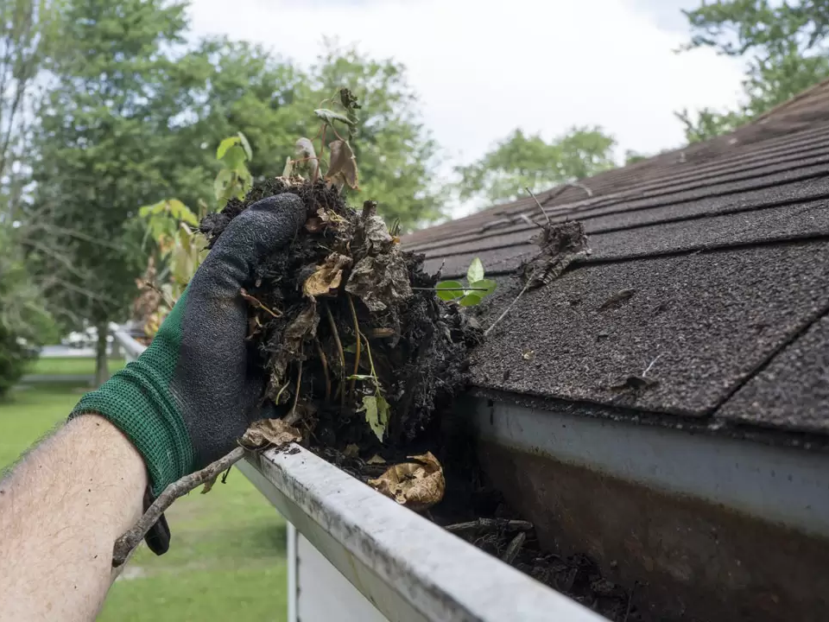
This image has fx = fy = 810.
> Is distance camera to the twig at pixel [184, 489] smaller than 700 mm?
yes
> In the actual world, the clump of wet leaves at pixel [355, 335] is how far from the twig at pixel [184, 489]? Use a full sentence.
In the real scene, the clump of wet leaves at pixel [355, 335] and the twig at pixel [184, 489] are separated by 117 mm, point to point.
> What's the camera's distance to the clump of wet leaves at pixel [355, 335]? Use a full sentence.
Looking through the camera, the clump of wet leaves at pixel [355, 335] is about 430 mm away.
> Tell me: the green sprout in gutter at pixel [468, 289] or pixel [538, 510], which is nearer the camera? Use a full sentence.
From the camera's viewpoint, the closer of the green sprout in gutter at pixel [468, 289] and pixel [538, 510] is pixel [538, 510].
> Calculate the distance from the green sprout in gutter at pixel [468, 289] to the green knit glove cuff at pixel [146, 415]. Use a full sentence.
Going straight from the green sprout in gutter at pixel [468, 289] to the green knit glove cuff at pixel [146, 415] covers 193 mm.
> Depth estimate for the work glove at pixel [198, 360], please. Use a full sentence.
The camera sees the work glove at pixel [198, 360] at a depth of 433 mm.
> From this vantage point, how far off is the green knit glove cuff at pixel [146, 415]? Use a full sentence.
The depth of the green knit glove cuff at pixel [146, 415] is 420 mm.
